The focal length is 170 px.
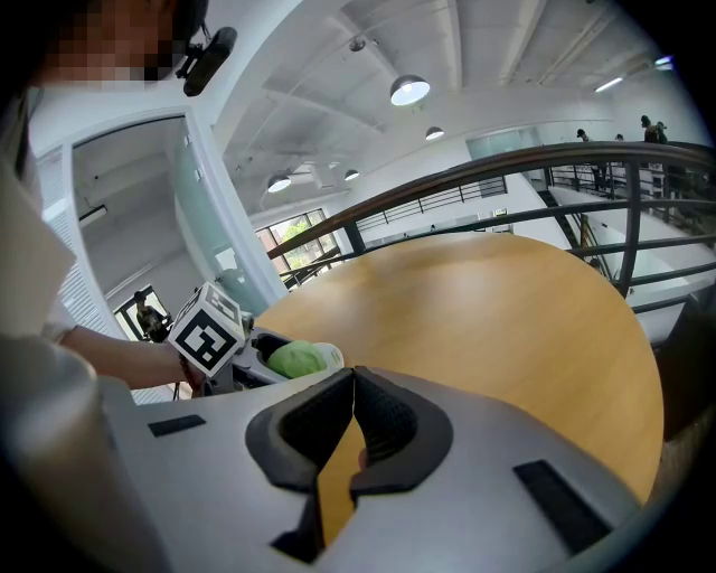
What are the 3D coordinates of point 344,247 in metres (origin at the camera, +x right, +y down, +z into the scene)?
(-0.490, -1.208, 5.660)

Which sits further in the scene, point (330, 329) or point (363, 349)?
point (330, 329)

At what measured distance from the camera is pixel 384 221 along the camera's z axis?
573.5 cm

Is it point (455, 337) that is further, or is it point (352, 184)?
point (352, 184)

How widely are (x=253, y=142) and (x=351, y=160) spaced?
3.528m

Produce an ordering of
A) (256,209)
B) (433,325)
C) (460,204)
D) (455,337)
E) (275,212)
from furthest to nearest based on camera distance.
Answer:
(460,204) → (275,212) → (256,209) → (433,325) → (455,337)

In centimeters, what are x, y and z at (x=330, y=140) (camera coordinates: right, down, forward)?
(-76.4, -392.6, 379.6)

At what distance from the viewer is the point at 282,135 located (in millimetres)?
2800

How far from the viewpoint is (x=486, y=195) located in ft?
12.829

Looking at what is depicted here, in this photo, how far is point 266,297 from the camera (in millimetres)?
1125

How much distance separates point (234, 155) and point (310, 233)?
3366 mm

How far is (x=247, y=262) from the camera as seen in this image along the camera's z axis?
3.380 feet

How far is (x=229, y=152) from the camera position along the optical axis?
2.255 metres

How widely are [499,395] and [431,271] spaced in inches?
12.61

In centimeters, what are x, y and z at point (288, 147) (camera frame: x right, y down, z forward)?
(-168.0, -325.7, 322.1)

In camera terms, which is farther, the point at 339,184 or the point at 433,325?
the point at 339,184

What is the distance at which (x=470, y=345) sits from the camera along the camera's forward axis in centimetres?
19.2

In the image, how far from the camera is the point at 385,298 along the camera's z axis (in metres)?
0.390

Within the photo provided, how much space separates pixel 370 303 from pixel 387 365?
183 mm

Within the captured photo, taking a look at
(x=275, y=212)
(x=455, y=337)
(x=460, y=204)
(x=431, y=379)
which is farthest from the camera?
(x=460, y=204)

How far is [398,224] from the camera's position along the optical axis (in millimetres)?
5536

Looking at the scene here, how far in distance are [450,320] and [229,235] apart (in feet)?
4.223

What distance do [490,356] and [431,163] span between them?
5918 mm
